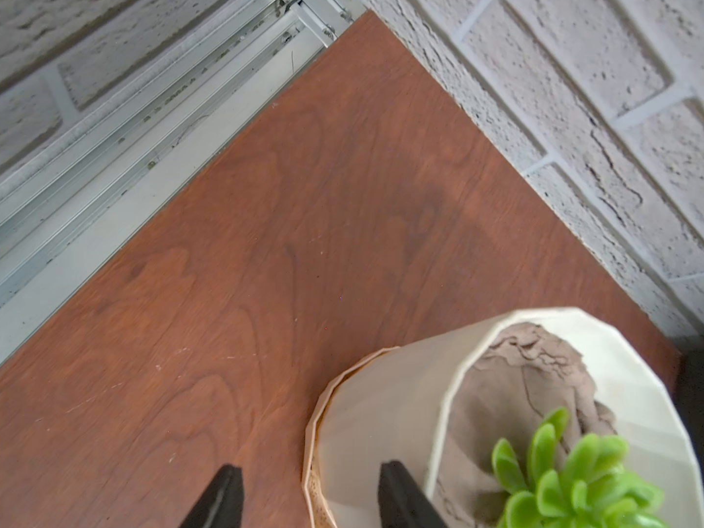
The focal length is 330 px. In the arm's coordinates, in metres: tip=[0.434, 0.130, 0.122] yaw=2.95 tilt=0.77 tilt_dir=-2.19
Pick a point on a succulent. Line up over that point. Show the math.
Succulent: at (583, 511)
Spot straight below the gripper: (242, 417)
Offset right in the image ≈ 0.086 m
Offset up in the image ≈ -0.015 m
Image right, in the arm's axes = (cos(yaw), sin(yaw)) = (cos(2.95), sin(2.95)) = (-0.982, 0.190)
Image up, in the arm's axes = (-sin(yaw), cos(yaw)) = (-0.190, -0.982)
Move = offset right * image right + offset up * image up = 0.086 * (-0.982, 0.190) + (-0.015) * (-0.190, -0.982) = (-0.082, 0.031) m
New position = tip + move = (0.434, 0.130) + (-0.082, 0.031) = (0.352, 0.161) m
Distance to move = sqrt((-0.082)^2 + 0.031^2) = 0.088 m
Lined up before the move (within 0.02 m)? 0.088 >= 0.02, so no
